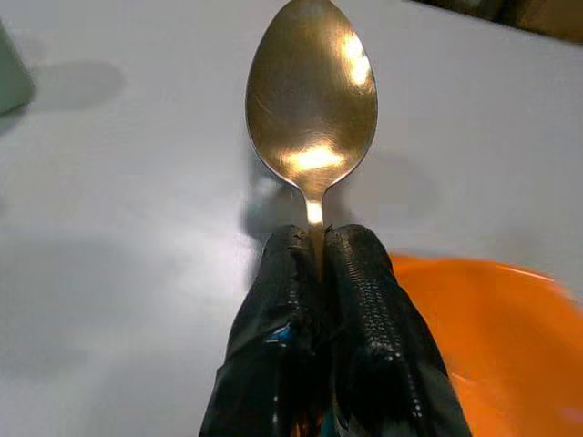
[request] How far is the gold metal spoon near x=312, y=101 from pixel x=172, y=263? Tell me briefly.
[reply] Somewhere around 18.1 cm.
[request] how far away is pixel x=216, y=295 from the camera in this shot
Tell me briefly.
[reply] Somewhere near 25.1 cm.
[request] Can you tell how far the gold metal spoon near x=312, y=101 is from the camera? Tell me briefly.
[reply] 12.3 cm from the camera.
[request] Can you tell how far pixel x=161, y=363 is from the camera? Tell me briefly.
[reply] About 22.3 cm from the camera.
